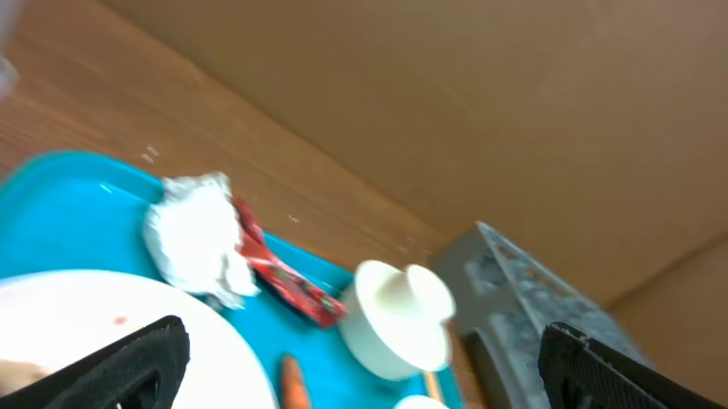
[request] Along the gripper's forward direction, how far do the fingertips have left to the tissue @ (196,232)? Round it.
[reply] 0.16 m
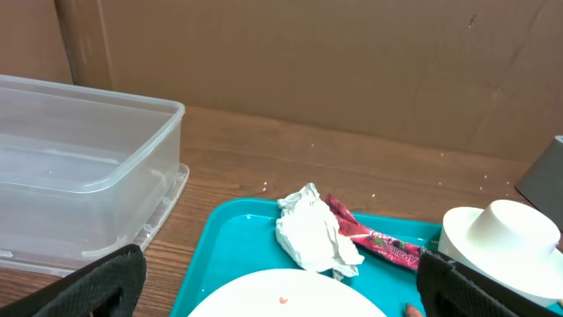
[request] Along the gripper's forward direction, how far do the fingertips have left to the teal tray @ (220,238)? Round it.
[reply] 0.17 m
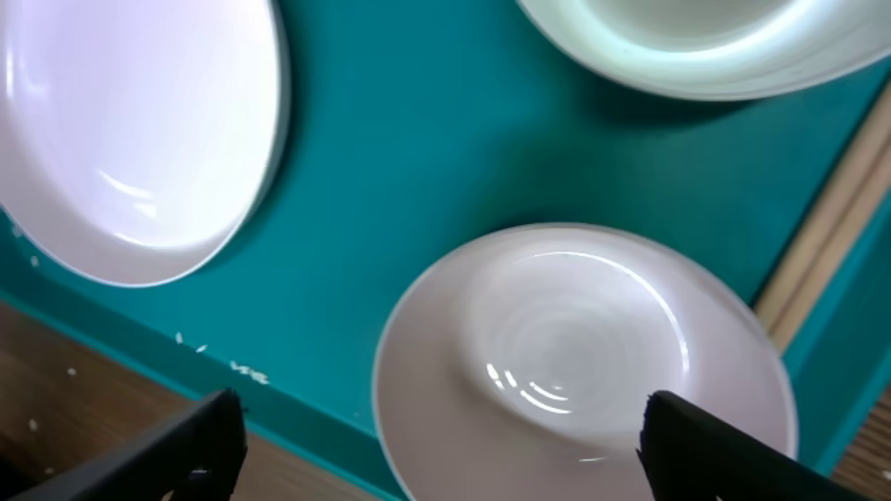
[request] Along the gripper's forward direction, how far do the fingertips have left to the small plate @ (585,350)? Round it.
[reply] 0.07 m
